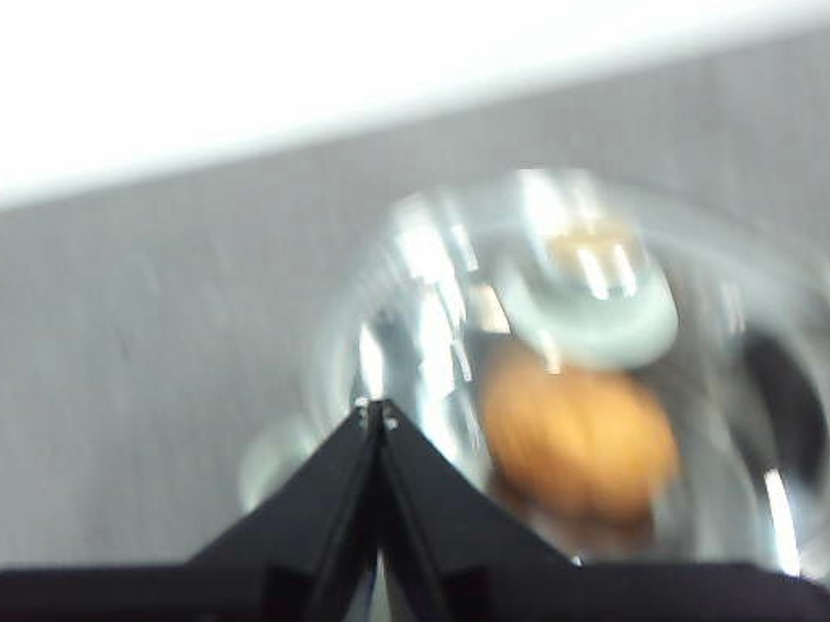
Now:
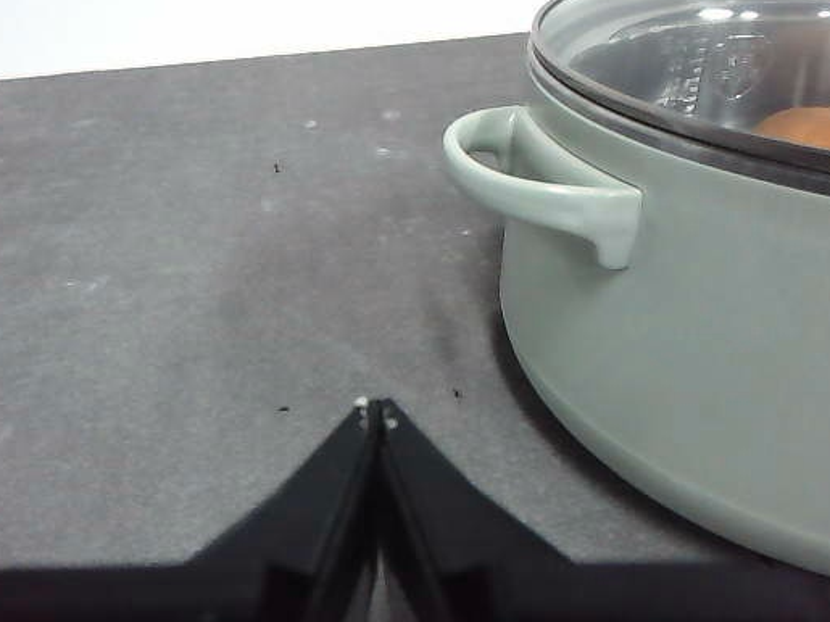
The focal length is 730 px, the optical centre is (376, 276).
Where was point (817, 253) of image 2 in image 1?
hidden
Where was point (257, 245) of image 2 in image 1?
[106, 444]
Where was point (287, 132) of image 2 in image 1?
[122, 286]
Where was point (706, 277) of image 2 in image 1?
hidden
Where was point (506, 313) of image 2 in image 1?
hidden
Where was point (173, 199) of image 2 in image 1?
[20, 392]
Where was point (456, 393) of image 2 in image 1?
hidden
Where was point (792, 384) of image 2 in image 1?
out of view
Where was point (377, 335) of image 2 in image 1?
hidden
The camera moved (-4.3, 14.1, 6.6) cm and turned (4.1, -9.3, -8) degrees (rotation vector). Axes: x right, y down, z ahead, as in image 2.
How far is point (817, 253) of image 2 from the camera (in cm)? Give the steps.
Same point in image 1: hidden, so can't triangulate
Depth by eye ≈ 16.4 cm
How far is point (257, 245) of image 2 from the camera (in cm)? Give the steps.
Same point in image 1: (106, 444)
Lens distortion: small
With the camera's turn undone = (106, 444) rotated by (-4.1, 9.3, 8) degrees = (207, 460)
Parallax in y = 460 - 245 = 215 px
Pixels from centre = 460 - 276 = 184 px
Depth = (focal length · move down - pixels from centre · move ahead) / parallax = (730 · 14.1 - 184 · 6.6) / 215 = (10293 - 1214.4) / 215 = 9078.6 / 215 = 42.2 cm
